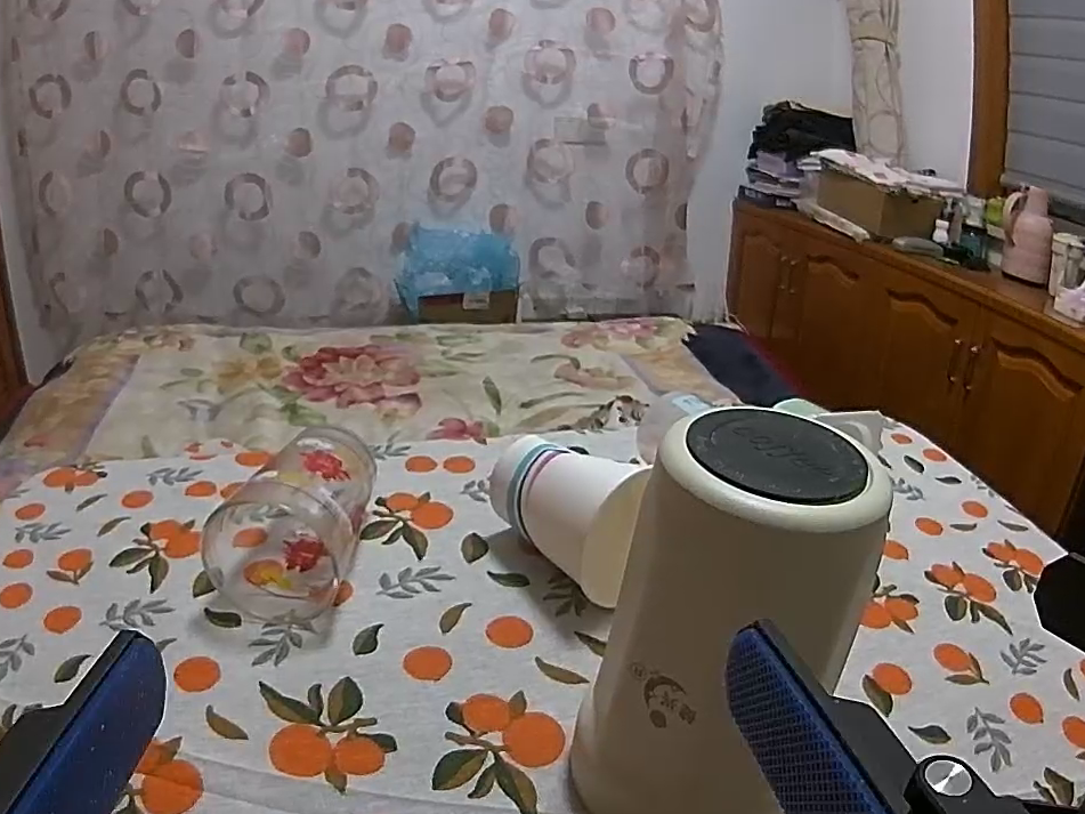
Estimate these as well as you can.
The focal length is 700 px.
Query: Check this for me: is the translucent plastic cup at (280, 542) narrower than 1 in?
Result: No.
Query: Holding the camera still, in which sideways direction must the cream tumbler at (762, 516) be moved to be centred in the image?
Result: Left.
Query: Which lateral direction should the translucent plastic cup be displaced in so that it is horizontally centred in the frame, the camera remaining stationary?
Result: Right.
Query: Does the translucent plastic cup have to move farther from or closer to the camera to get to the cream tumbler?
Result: Closer.
